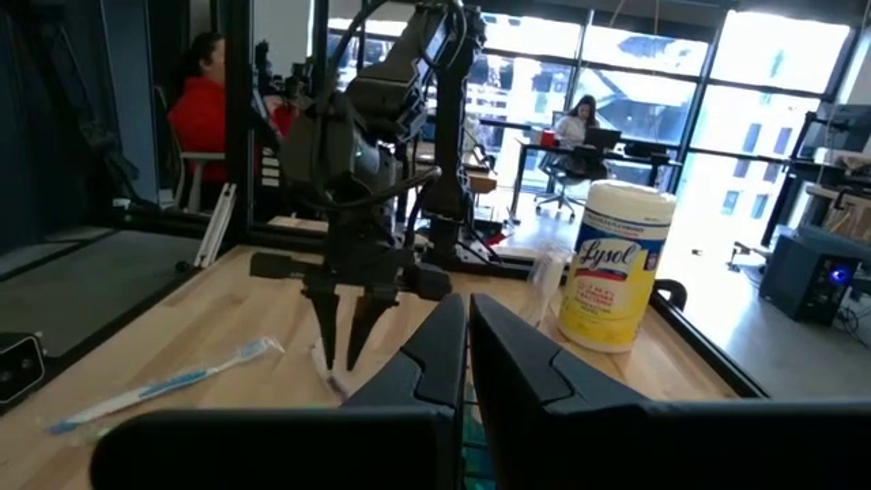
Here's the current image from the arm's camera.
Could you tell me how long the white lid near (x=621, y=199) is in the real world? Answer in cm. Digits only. 9.6
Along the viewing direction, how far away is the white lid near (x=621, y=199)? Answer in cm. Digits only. 52.2
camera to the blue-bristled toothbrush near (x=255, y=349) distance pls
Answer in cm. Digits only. 48.3
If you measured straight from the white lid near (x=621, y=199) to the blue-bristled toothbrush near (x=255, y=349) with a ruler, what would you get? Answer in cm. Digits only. 45.3
